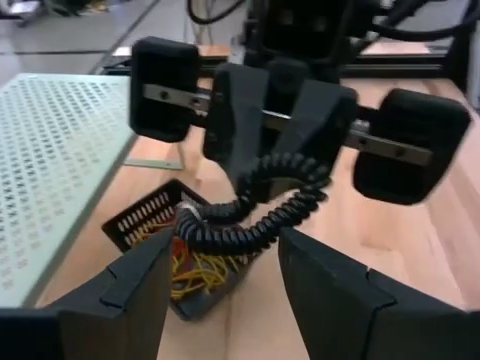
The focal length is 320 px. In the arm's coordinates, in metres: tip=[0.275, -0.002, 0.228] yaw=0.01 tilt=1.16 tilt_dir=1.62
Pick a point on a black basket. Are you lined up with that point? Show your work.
Black basket: pixel (146, 215)
Where the gripper would land if it went straight down: (229, 247)
Error right in the picture ≈ -0.101 m
Error up in the picture ≈ 0.213 m
Picture right, in the arm's axes = (cos(yaw), sin(yaw)) = (cos(0.01), sin(0.01)) = (1.000, 0.010)
Picture up, in the arm's axes = (-sin(yaw), cos(yaw)) = (-0.010, 1.000)
Move = error right * picture right + error up * picture up = -0.101 * (1.000, 0.010) + 0.213 * (-0.010, 1.000) = (-0.103, 0.212) m
Goal = tip + move = (0.275, -0.002) + (-0.103, 0.212) = (0.172, 0.210) m
Length of the move = sqrt((-0.103)^2 + 0.212^2) = 0.236 m
Lined up (within 0.02 m)? 0.236 >= 0.02, so no
